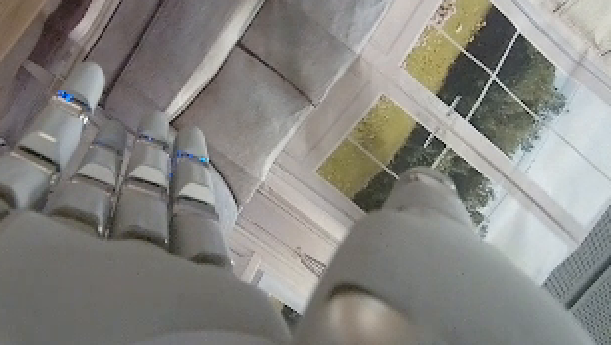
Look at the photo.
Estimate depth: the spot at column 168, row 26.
61.7 cm
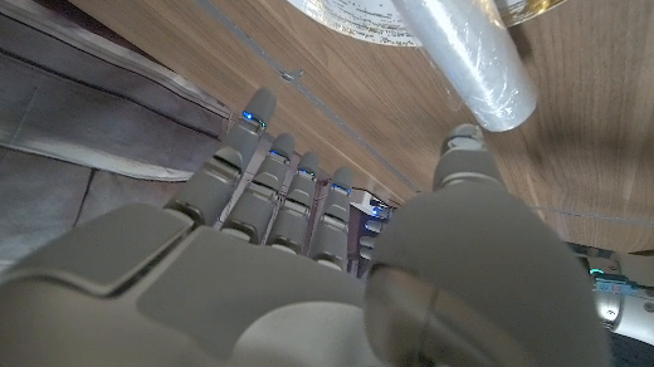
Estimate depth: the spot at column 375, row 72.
32.9 cm
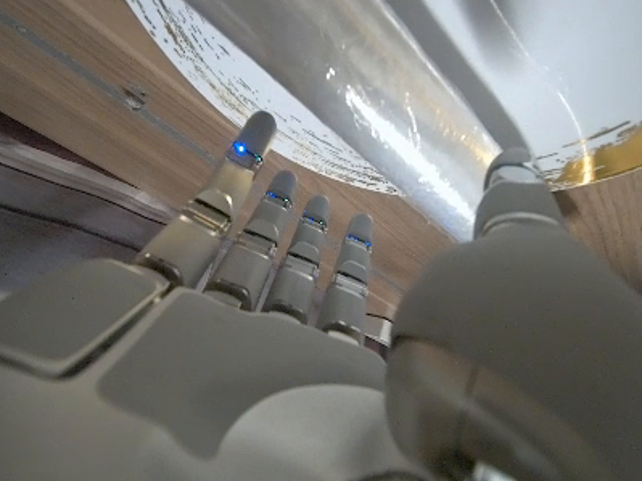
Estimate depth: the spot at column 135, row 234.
57.8 cm
